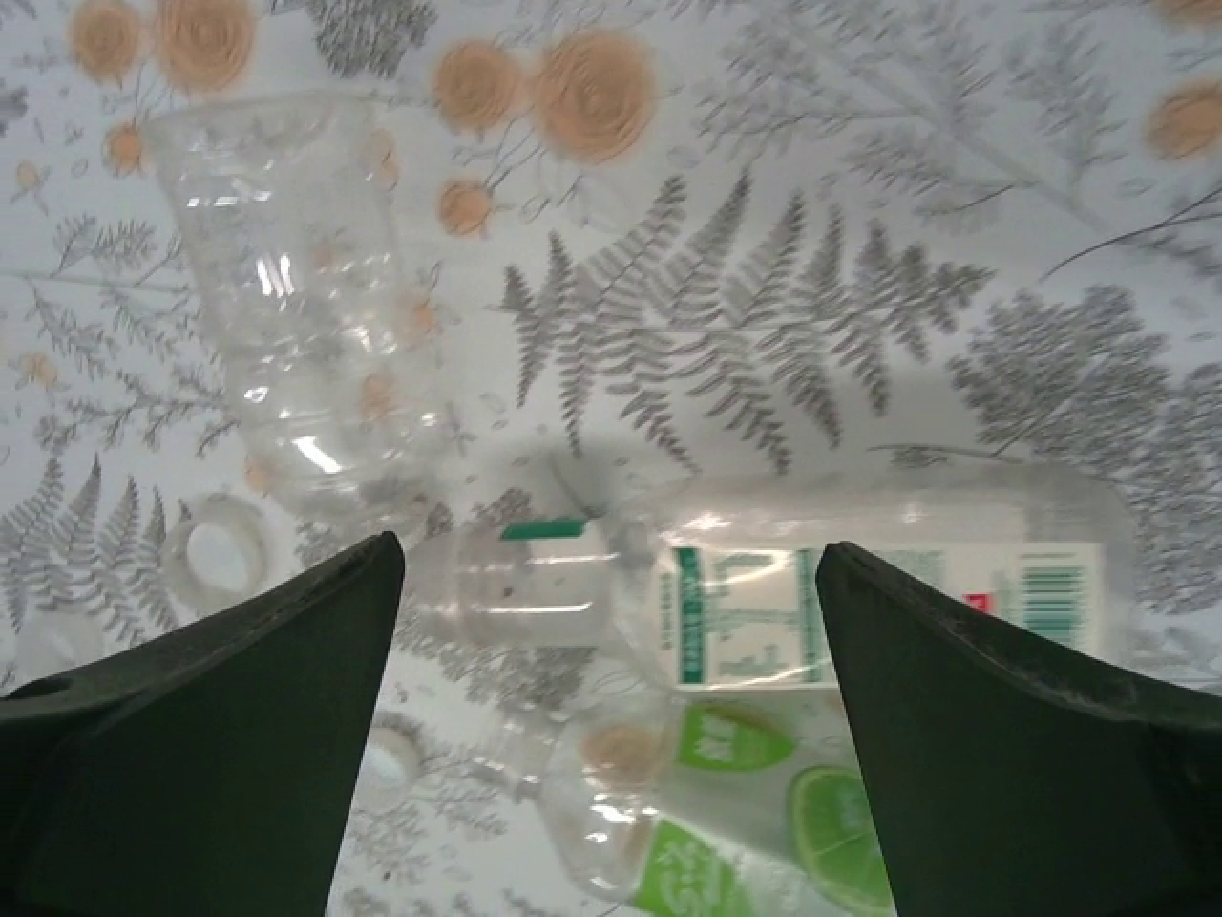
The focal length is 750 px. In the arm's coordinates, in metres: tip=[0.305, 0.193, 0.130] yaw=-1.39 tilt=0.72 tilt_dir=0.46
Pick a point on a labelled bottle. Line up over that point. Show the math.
Labelled bottle: pixel (753, 597)
Spot straight below the gripper: (690, 451)
Error right in the picture ≈ 0.026 m
Error up in the picture ≈ -0.029 m
Picture right, in the arm's axes = (cos(yaw), sin(yaw)) = (cos(-1.39), sin(-1.39)) = (0.180, -0.984)
Picture up, in the arm's axes = (-sin(yaw), cos(yaw)) = (0.984, 0.180)
Move = error right × picture right + error up × picture up = 0.026 × (0.180, -0.984) + (-0.029) × (0.984, 0.180) = (-0.024, -0.031) m
Target = tip + move = (0.305, 0.193) + (-0.024, -0.031) = (0.281, 0.162) m
Distance to move = √((-0.024)² + (-0.031)²) = 0.039 m
Already lined up (within 0.02 m)? 0.039 ≥ 0.02, so no
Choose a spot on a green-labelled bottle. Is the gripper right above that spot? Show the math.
Green-labelled bottle: pixel (716, 831)
Spot straight below the gripper: (690, 451)
Error right in the picture ≈ 0.018 m
Error up in the picture ≈ -0.106 m
Picture right, in the arm's axes = (cos(yaw), sin(yaw)) = (cos(-1.39), sin(-1.39)) = (0.180, -0.984)
Picture up, in the arm's axes = (-sin(yaw), cos(yaw)) = (0.984, 0.180)
Move = error right × picture right + error up × picture up = 0.018 × (0.180, -0.984) + (-0.106) × (0.984, 0.180) = (-0.101, -0.037) m
Target = tip + move = (0.305, 0.193) + (-0.101, -0.037) = (0.204, 0.156) m
Distance to move = √((-0.101)² + (-0.037)²) = 0.108 m
Lined up (within 0.02 m)? 0.108 ≥ 0.02, so no
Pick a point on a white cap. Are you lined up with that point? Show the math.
White cap: pixel (226, 553)
Spot straight below the gripper: (690, 451)
Error right in the picture ≈ -0.193 m
Error up in the picture ≈ -0.051 m
Picture right, in the arm's axes = (cos(yaw), sin(yaw)) = (cos(-1.39), sin(-1.39)) = (0.180, -0.984)
Picture up, in the arm's axes = (-sin(yaw), cos(yaw)) = (0.984, 0.180)
Move = error right × picture right + error up × picture up = -0.193 × (0.180, -0.984) + (-0.051) × (0.984, 0.180) = (-0.085, 0.181) m
Target = tip + move = (0.305, 0.193) + (-0.085, 0.181) = (0.220, 0.374) m
Distance to move = √((-0.085)² + 0.181²) = 0.200 m
Lined up (within 0.02 m)? 0.200 ≥ 0.02, so no
